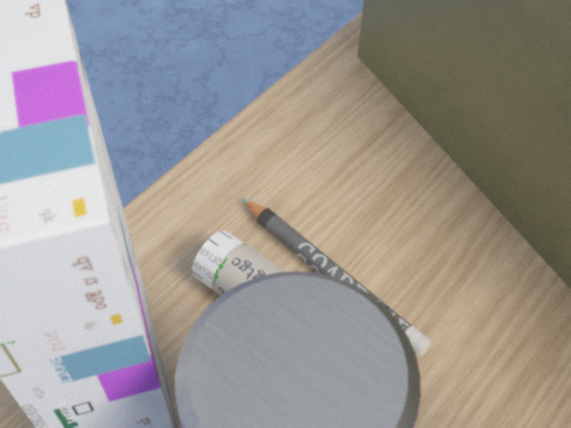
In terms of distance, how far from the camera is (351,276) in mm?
347

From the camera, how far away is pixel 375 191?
0.388m

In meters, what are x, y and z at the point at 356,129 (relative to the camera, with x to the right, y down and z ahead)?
(0.039, -0.047, 0.414)

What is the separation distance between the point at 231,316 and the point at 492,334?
0.572 ft

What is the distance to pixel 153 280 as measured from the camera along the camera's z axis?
35.5 centimetres

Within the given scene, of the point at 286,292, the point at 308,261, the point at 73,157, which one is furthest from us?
the point at 308,261

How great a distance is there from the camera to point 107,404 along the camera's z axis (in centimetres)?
22.8

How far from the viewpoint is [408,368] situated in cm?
19.7

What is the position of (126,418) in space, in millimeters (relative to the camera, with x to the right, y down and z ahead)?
(-51, 66, 240)

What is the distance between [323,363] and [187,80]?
1.234 m

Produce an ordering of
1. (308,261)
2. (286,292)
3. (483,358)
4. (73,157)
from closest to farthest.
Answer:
(73,157)
(286,292)
(483,358)
(308,261)

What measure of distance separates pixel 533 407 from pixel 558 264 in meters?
0.073

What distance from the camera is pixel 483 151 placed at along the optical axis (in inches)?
14.65

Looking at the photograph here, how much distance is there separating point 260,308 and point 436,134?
0.227 m

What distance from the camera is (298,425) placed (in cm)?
18.8

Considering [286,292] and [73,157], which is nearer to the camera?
[73,157]

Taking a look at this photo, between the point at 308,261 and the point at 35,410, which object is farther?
the point at 308,261

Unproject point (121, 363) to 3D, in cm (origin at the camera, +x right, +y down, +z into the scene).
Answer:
(-4.6, 4.2, 21.0)

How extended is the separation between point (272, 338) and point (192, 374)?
0.92 inches

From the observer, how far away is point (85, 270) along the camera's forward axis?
0.170m

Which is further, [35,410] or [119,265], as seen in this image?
[35,410]

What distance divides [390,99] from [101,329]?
0.276 metres

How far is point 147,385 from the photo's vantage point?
226 mm
